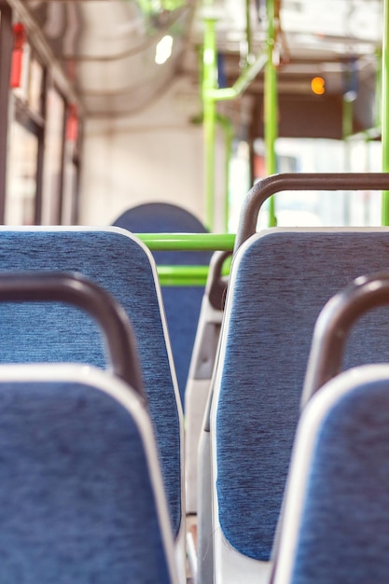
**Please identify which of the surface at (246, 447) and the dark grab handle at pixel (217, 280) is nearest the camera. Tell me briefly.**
The surface at (246, 447), it seems.

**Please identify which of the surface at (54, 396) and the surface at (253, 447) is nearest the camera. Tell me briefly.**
The surface at (54, 396), it seems.

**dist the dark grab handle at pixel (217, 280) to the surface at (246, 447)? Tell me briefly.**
It comes to 84 centimetres.

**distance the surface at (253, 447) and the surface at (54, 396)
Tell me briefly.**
About 58 centimetres apart.

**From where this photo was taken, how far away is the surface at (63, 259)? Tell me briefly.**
It's 222 centimetres away.

